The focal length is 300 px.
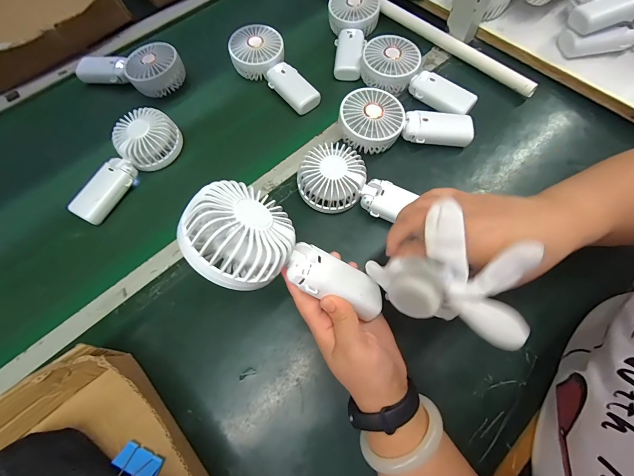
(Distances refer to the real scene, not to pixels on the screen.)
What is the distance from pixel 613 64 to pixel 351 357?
59.3 cm

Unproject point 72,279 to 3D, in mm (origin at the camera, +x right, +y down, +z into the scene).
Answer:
(-352, 59, 433)

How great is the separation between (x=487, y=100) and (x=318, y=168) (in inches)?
12.05

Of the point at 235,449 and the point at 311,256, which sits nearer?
the point at 311,256

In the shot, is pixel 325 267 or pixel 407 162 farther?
pixel 407 162

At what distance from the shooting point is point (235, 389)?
32.4 cm

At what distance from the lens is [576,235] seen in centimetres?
22.8

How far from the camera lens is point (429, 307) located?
0.790ft

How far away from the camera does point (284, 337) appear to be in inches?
13.55

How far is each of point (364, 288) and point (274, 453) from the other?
7.61 inches

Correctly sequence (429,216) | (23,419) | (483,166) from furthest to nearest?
(483,166) > (23,419) > (429,216)

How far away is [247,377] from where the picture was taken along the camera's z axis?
32.9cm

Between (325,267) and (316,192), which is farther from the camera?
(316,192)

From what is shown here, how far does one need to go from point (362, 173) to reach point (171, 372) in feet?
1.044

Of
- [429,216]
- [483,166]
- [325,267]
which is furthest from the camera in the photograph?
[483,166]

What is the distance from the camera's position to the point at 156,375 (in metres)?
0.331

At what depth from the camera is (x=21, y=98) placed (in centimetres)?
50.6

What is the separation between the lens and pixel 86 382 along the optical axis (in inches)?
12.39

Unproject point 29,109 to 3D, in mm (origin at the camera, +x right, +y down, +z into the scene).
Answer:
(-467, -207, 487)

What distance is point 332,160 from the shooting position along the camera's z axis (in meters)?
0.372

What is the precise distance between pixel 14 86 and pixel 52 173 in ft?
0.754

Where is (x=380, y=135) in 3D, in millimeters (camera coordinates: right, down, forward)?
(84, -136, 399)

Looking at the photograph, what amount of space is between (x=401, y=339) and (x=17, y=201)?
1.759 ft
